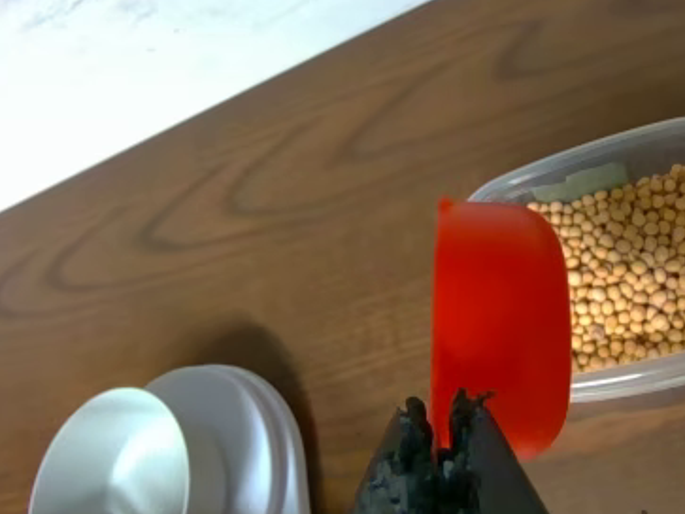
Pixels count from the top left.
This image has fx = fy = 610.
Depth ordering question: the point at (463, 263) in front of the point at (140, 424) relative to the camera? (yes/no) Yes
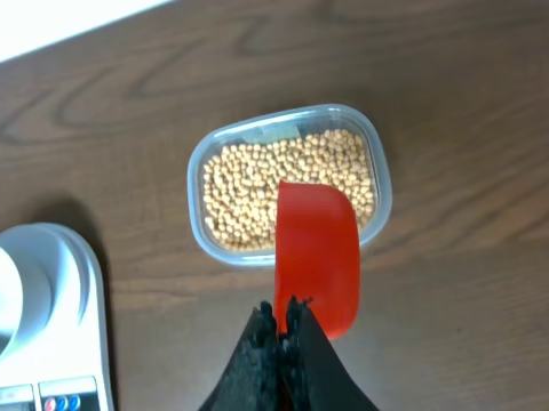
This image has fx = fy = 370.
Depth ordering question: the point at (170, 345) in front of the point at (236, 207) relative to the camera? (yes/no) No
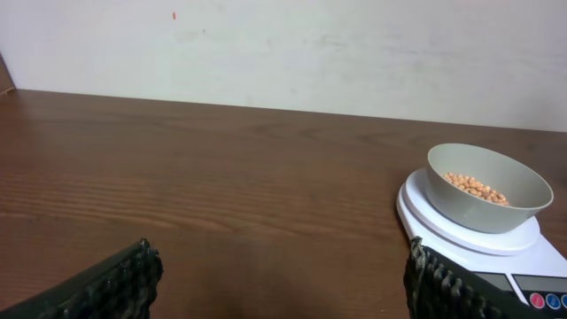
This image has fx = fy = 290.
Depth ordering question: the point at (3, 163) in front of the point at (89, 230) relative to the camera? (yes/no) No
